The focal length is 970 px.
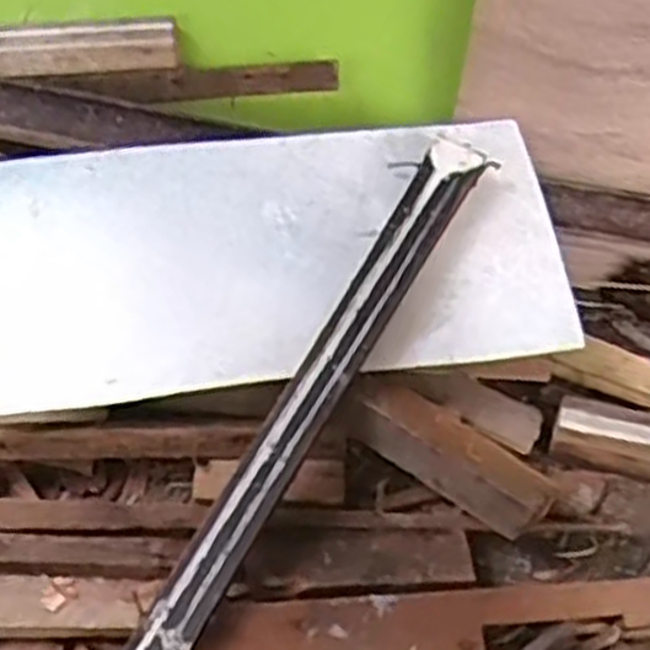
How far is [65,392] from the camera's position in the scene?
0.886 meters

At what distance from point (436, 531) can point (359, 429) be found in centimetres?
11.7

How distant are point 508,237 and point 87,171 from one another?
42.7cm

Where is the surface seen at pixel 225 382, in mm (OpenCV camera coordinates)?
(-91, 53, 883)

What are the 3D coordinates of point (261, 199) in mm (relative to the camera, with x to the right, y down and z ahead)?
(-65, -127, 987)

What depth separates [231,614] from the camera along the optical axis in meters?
0.796

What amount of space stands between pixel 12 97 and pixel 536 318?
23.54 inches

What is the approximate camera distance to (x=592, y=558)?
902mm

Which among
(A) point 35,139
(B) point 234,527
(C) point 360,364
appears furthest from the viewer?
(A) point 35,139

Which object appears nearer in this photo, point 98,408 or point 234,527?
point 234,527

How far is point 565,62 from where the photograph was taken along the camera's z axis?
41.10 inches

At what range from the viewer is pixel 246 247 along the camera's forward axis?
0.964 metres

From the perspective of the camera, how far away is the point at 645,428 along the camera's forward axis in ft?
3.201

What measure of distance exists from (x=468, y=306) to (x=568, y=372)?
5.90 inches

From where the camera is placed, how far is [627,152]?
1.081 meters

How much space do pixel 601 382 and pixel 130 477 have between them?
49.5cm

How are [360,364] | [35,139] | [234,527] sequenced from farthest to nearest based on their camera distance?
[35,139] > [360,364] > [234,527]

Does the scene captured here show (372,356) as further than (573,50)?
No

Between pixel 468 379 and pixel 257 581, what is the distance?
1.019 ft

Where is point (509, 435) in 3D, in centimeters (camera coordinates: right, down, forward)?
(18.5, 11.1, 97.6)

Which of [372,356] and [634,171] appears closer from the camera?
[372,356]

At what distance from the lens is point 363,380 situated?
90.6 centimetres

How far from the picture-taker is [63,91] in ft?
3.409
